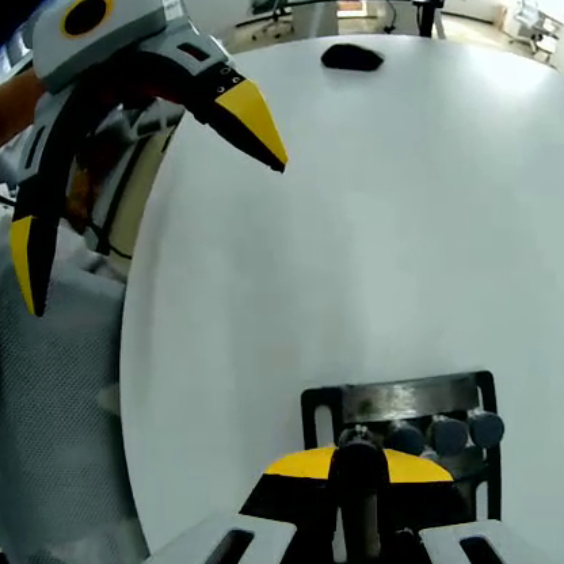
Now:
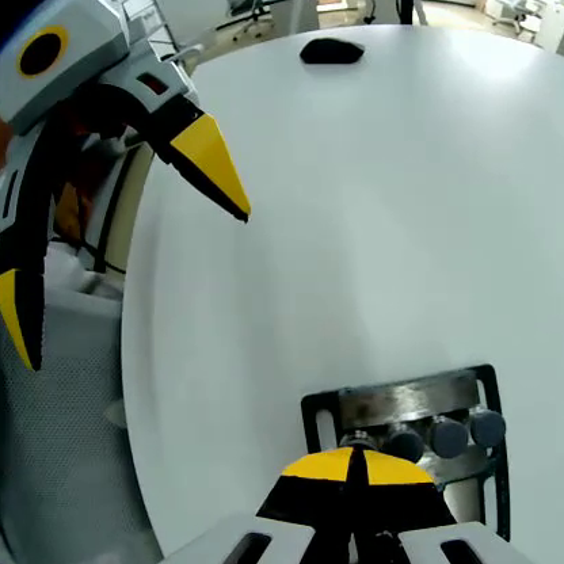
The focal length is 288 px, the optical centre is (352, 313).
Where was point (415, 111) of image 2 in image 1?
[430, 121]
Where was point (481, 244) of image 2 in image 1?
[487, 254]
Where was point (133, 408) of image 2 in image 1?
[129, 390]
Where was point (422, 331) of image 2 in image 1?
[424, 333]
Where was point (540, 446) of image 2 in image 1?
[533, 455]
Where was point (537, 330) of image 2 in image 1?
[536, 340]
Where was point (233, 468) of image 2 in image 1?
[226, 458]
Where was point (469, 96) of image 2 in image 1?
[483, 111]
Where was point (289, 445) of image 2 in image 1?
[282, 439]
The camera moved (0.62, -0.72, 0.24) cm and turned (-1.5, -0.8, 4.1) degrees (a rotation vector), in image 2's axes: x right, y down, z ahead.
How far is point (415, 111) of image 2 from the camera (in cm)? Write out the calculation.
In image 1: (430, 121)
Lens distortion: too large to triangulate
Estimated depth ≈ 26.0 cm
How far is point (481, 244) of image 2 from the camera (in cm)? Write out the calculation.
In image 1: (487, 254)
Lens distortion: too large to triangulate
Estimated depth ≈ 21.4 cm
